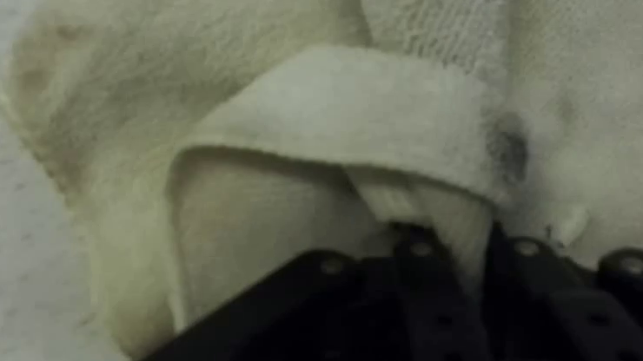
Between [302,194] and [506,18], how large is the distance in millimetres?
62

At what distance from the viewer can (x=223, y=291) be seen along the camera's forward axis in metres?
0.158

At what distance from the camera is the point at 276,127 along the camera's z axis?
13.8cm

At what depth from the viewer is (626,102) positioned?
17.0cm

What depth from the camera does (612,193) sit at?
0.173 m

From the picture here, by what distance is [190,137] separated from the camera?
147mm

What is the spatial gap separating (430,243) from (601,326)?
41 millimetres

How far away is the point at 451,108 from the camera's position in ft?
0.431

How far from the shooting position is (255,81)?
142 millimetres

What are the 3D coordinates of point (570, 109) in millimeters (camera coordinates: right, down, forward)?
(65, -19, 168)

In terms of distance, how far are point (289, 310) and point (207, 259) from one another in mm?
55

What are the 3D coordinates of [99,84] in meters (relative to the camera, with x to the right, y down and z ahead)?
(-0.053, -0.023, 0.150)

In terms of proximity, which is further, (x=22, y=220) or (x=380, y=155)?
(x=22, y=220)

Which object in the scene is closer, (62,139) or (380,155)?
(380,155)

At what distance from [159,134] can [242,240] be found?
33 millimetres

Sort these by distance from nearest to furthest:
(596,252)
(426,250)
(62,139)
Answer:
(426,250)
(62,139)
(596,252)

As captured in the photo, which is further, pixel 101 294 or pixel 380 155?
pixel 101 294

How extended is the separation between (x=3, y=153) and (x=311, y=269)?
0.088 m

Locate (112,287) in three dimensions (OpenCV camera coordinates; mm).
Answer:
(-53, 27, 162)

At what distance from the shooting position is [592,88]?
0.550ft

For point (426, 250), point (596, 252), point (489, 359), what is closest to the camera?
point (489, 359)

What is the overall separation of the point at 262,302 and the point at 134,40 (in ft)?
0.243

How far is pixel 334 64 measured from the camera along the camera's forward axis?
5.40 inches
